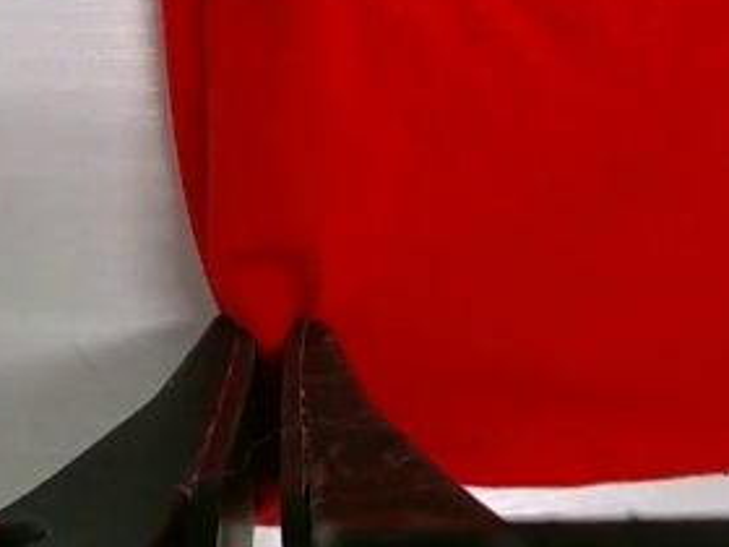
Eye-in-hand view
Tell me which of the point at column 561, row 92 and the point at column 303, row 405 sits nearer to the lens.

The point at column 303, row 405

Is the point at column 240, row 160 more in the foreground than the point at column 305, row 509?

No

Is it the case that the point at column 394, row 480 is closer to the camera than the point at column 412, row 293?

Yes

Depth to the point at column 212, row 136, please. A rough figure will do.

136 millimeters

